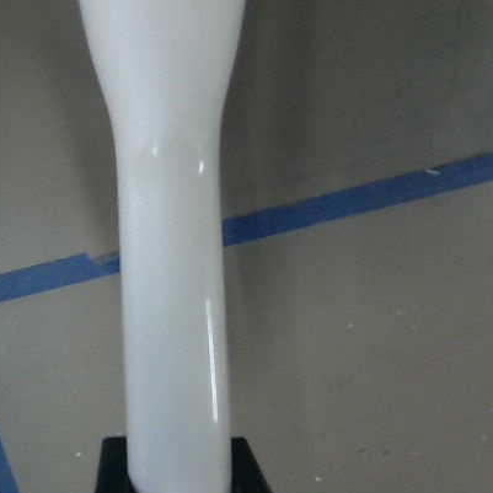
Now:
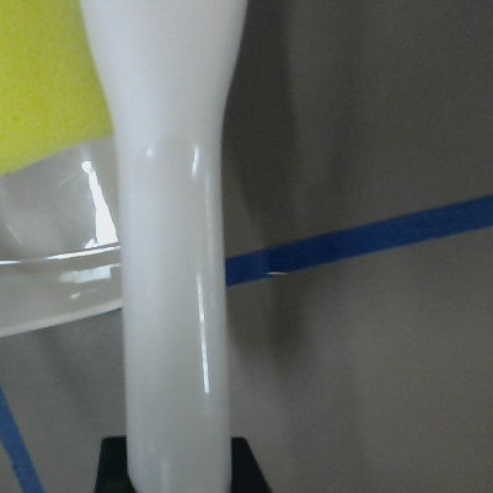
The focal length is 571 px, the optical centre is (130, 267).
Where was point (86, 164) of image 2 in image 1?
out of view
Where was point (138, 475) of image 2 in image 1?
moved
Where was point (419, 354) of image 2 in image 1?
out of view
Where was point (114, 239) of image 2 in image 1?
out of view
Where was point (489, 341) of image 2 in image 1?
out of view
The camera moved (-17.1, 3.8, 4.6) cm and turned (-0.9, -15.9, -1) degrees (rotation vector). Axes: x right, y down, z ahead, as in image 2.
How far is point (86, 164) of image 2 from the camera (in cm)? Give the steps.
Match in image 1: out of view, so can't triangulate
Depth ≈ 18.6 cm
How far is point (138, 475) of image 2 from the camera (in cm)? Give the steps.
Match in image 1: it moved, so can't triangulate
Depth ≈ 12.7 cm
